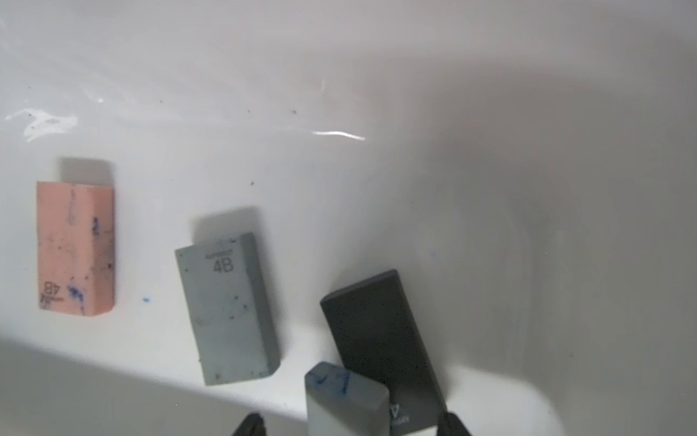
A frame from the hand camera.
Depth reading at the point at (418, 306)? Measure in millimetres. 113 millimeters
From where this photo was taken, how far away is the point at (499, 269)? Measure in millimetres. 107 millimeters
Is it more than 200 millimeters from the camera to the point at (461, 318)? no
Report the point-to-point distance between the point at (461, 318) and the point at (511, 213). Measure in millimetres. 33 millimeters
Need the closer of the point at (511, 213) and the point at (188, 357) to the camera. the point at (511, 213)
How far from the camera would you say the point at (151, 292) is? Measure in millimetres. 133 millimeters
